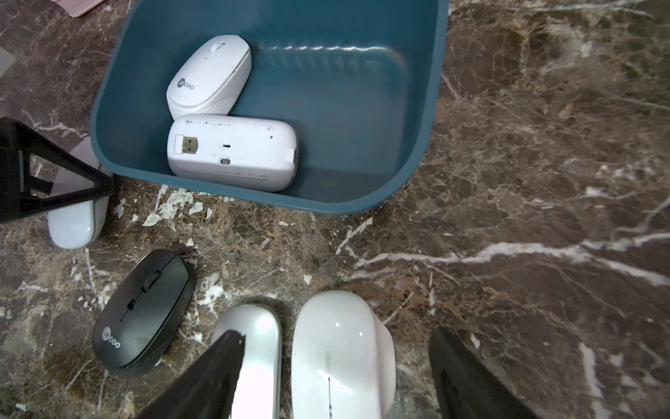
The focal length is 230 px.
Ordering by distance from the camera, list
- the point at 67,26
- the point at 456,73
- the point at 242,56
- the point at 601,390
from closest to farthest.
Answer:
the point at 601,390
the point at 456,73
the point at 242,56
the point at 67,26

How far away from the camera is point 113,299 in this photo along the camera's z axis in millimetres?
191

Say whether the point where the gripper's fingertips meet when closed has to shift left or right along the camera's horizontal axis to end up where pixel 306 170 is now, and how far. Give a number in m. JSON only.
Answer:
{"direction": "left", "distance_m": 0.023}

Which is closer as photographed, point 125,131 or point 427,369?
point 427,369

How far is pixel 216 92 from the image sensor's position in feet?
0.67

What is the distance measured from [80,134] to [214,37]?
0.20m

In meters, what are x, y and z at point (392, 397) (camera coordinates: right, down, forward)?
(0.039, 0.114, 0.153)

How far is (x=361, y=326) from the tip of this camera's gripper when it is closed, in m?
0.06

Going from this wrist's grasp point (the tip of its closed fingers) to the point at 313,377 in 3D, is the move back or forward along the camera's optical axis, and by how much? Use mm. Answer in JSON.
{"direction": "forward", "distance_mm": 47}

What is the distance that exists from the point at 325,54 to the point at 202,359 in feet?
0.76

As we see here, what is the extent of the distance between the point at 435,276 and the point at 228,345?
13.7 cm

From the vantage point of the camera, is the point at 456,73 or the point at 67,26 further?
the point at 67,26

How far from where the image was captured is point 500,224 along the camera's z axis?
0.534 feet

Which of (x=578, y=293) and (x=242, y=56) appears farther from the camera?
(x=242, y=56)

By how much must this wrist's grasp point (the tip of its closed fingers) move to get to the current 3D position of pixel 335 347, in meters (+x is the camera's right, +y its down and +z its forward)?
(0.001, 0.028, 0.049)

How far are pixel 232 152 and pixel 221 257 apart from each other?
3.39 inches

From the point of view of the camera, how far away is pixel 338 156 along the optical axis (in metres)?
0.20

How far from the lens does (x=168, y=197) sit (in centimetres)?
23.3

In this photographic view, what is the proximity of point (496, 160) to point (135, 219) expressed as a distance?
328 mm

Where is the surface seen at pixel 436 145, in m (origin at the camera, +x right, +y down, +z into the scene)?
(0.081, -0.047, 0.182)

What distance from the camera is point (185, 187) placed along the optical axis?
0.14 meters

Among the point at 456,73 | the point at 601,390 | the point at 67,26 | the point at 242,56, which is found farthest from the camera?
the point at 67,26

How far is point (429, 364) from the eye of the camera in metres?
0.16

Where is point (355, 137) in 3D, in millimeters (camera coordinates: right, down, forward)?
(19, -57, 197)

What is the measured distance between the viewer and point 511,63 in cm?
18.1

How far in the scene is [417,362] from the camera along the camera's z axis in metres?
0.16

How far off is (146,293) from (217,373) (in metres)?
0.16
